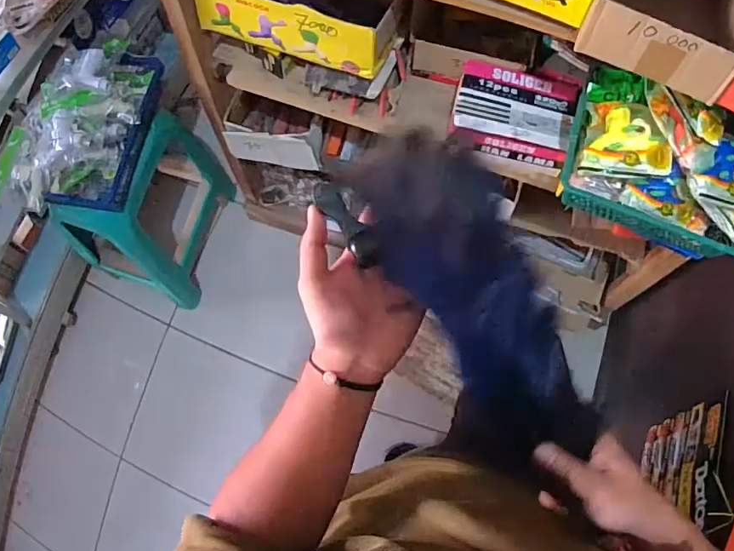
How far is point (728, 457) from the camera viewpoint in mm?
583

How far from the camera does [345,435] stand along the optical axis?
37.2 centimetres

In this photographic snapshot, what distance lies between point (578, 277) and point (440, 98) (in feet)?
2.07

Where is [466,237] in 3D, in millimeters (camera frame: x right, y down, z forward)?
(61, -23, 320)

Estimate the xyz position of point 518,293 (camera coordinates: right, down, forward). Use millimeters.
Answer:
(98, 12, 330)

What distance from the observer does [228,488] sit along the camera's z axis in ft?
1.22

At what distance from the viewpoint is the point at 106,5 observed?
3.905ft

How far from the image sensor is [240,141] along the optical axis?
39.71 inches

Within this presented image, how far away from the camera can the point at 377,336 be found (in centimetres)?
36.3

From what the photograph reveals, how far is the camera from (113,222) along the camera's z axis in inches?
41.08

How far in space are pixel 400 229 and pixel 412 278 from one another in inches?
1.31

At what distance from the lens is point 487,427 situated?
343 mm

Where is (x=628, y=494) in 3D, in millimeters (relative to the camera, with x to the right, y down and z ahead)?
(169, 156, 304)

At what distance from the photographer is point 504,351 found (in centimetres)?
32.2
